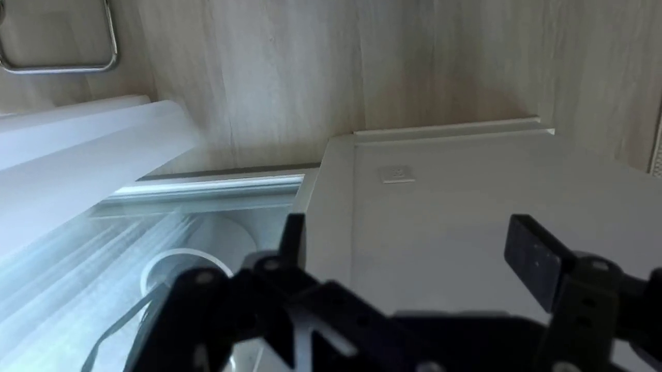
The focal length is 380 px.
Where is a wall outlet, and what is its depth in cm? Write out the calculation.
Position in the image: (396, 174)
Endpoints: (379, 175), (412, 173)
Size in the image = sqrt((412 - 379)^2 + (175 - 173)^2) = 33 px
True size: about 7.2 cm
Distance from the camera = focal length * true size / size in the image = 380 * 7.2 / 33 = 82.9 cm
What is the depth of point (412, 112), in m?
1.222
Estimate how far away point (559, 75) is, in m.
1.164
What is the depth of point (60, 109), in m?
0.878
